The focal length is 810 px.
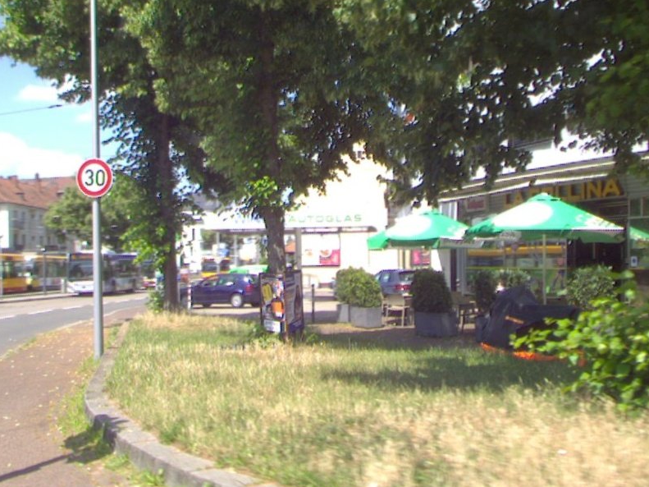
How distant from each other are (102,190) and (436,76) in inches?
289

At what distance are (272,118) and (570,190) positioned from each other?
36.5 feet

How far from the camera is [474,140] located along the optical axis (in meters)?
8.48

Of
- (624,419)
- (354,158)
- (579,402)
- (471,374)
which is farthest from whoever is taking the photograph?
(354,158)

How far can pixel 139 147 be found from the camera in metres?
21.1

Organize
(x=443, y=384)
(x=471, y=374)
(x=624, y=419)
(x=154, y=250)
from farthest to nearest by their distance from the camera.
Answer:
(x=154, y=250) → (x=471, y=374) → (x=443, y=384) → (x=624, y=419)

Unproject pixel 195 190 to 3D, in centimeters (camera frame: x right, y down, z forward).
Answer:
(-360, -141, 2212)

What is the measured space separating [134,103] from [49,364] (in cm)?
1050

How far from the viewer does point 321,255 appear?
226ft

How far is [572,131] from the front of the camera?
26.1ft

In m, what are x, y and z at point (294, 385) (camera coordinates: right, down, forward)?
(-0.32, 1.40, 8.20)

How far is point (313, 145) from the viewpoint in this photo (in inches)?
557

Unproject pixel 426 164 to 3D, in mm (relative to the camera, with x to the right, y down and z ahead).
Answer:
(1021, -768, 8349)

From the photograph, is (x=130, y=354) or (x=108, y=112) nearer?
(x=130, y=354)

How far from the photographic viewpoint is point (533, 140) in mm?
8464

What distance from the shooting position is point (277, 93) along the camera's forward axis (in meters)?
12.6

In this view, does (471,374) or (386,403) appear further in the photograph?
(471,374)

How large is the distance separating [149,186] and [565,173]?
1051 centimetres

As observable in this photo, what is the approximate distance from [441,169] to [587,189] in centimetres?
1328

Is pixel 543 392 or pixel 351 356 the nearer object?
pixel 543 392

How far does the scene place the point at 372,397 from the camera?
24.2 ft

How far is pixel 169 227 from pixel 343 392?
13.9 metres

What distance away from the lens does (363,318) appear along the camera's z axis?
19.9 m
